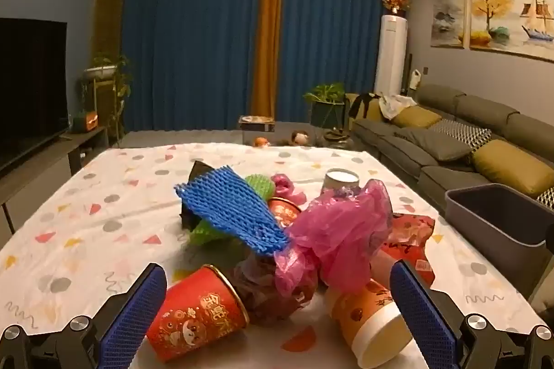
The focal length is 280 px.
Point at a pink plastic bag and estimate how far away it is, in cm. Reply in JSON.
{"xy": [336, 236], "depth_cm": 21.8}
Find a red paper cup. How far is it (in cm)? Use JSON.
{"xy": [201, 309], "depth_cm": 20.1}
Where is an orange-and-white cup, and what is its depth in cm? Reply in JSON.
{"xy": [372, 323], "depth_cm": 19.6}
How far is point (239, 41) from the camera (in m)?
2.950
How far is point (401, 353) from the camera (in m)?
0.220
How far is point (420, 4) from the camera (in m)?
2.627
